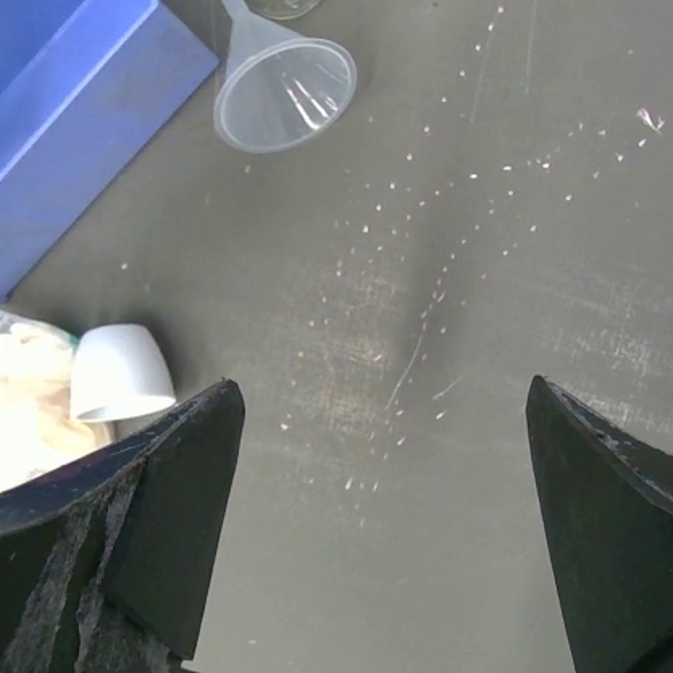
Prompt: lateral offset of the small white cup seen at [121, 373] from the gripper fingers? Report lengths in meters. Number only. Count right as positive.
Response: -0.118

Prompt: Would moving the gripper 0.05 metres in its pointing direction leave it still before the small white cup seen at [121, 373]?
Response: Yes.

